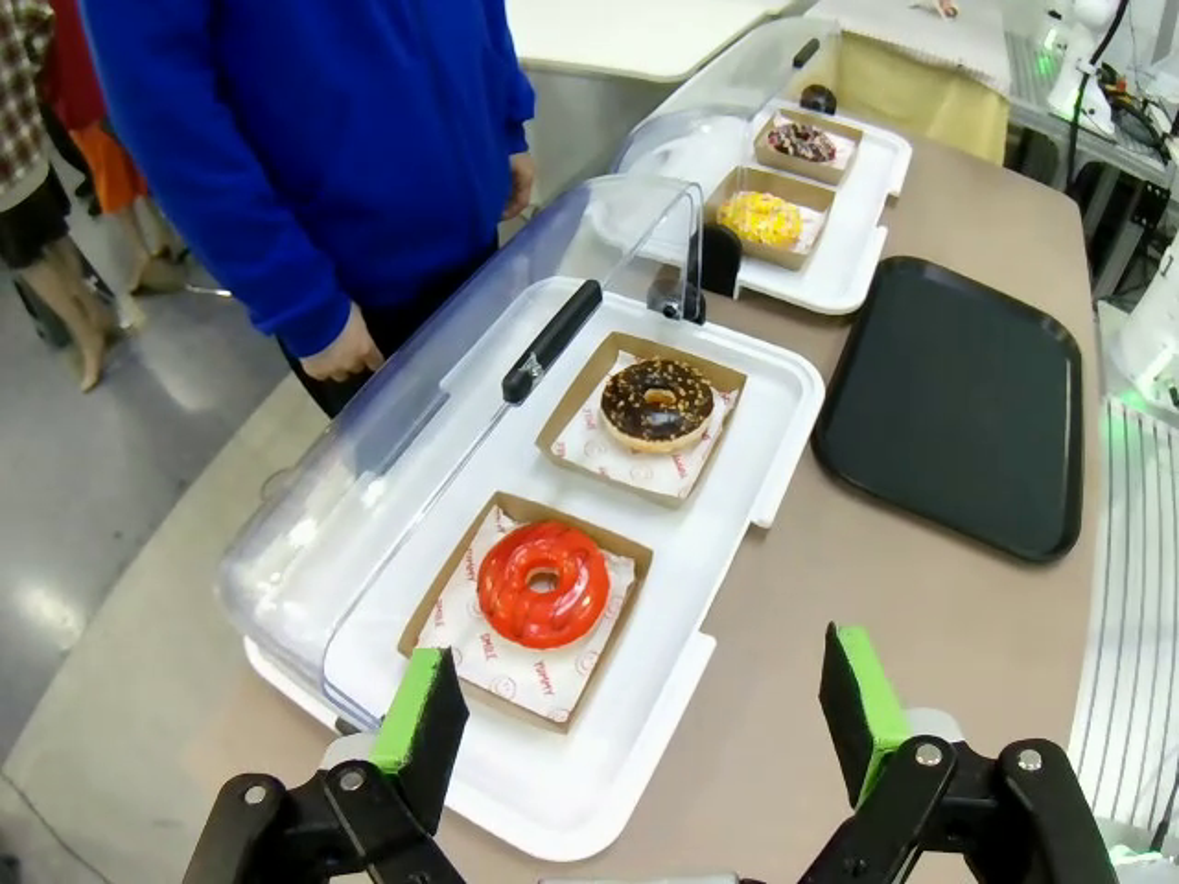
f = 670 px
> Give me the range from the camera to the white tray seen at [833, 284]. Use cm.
In this image, the depth of the white tray seen at [833, 284] is roughly 66.6 cm.
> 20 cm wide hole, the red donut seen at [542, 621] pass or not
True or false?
true
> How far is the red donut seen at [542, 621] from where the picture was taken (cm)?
The camera is separated from the red donut seen at [542, 621] by 43.0 cm.
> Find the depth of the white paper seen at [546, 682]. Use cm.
The white paper seen at [546, 682] has a depth from the camera of 43.7 cm.
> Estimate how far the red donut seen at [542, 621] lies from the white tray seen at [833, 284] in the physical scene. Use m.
The 3D distance between the white tray seen at [833, 284] and the red donut seen at [542, 621] comes to 0.474 m.
